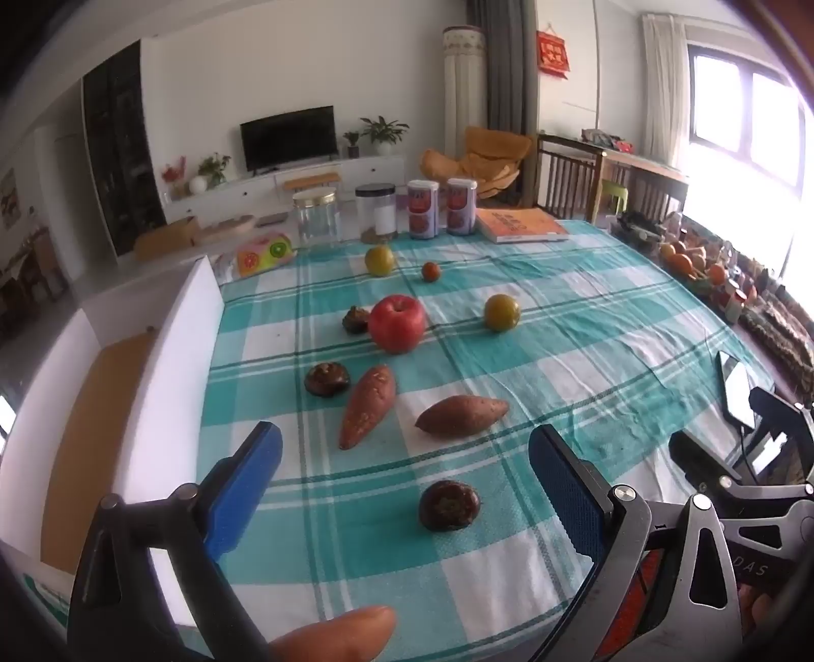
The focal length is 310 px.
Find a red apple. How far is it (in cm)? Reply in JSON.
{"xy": [397, 323], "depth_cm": 34.5}
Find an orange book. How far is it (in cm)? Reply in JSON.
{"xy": [518, 225], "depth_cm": 65.2}
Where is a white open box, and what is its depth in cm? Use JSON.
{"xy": [168, 356], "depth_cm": 25.3}
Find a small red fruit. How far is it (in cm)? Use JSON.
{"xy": [430, 271], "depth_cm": 49.6}
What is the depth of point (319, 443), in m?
0.284
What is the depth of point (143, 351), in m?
0.380
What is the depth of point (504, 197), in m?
2.423
